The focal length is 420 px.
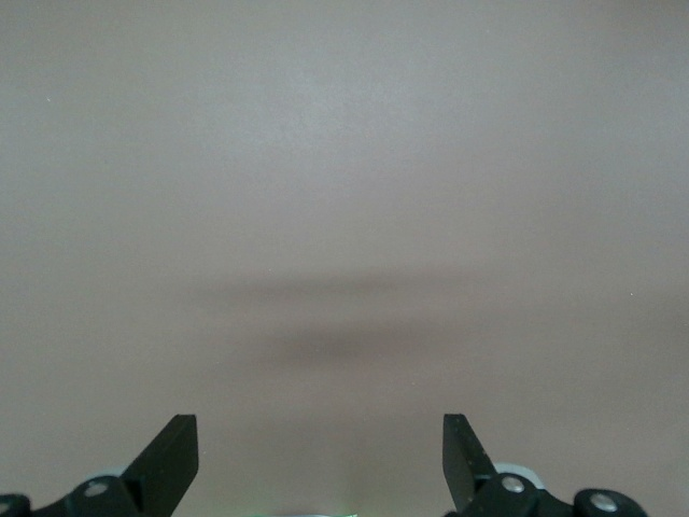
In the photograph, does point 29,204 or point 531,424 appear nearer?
point 29,204

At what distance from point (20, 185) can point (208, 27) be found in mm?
325

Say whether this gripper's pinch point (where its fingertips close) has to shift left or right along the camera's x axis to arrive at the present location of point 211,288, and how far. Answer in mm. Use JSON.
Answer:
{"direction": "left", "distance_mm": 181}

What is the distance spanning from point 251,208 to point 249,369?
236mm

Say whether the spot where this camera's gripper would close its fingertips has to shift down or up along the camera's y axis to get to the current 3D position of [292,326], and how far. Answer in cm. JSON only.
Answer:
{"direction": "down", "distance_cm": 2.9}

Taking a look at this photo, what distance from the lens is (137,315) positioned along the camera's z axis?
591 mm

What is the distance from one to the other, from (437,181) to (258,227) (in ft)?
0.824

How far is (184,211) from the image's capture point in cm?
56.4

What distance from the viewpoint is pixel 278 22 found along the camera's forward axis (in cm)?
52.0

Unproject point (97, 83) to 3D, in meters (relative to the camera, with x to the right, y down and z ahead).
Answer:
(-0.320, -0.230, 0.528)

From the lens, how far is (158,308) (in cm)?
59.0

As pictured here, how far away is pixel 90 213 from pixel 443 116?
49.0cm

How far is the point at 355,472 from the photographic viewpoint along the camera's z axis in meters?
0.651

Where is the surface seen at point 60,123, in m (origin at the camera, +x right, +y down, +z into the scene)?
(-0.373, -0.182, 0.537)

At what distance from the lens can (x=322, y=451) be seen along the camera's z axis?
0.642 meters

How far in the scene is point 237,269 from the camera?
1.910 ft

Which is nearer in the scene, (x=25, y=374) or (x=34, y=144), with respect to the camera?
(x=34, y=144)

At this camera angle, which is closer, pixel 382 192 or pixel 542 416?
pixel 382 192

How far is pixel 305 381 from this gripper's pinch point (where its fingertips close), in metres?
0.471

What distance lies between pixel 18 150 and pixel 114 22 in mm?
209

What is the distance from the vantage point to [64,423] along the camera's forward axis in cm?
62.0

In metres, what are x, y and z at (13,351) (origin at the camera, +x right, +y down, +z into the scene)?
(-0.481, 0.127, 0.595)

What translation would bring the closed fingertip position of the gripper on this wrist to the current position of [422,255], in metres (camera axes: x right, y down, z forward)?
(0.115, -0.073, 0.422)

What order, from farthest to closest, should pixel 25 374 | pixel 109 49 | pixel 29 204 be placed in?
1. pixel 25 374
2. pixel 29 204
3. pixel 109 49

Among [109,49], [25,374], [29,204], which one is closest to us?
[109,49]

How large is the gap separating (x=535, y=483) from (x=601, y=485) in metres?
0.108

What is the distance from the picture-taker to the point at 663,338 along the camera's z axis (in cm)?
62.2
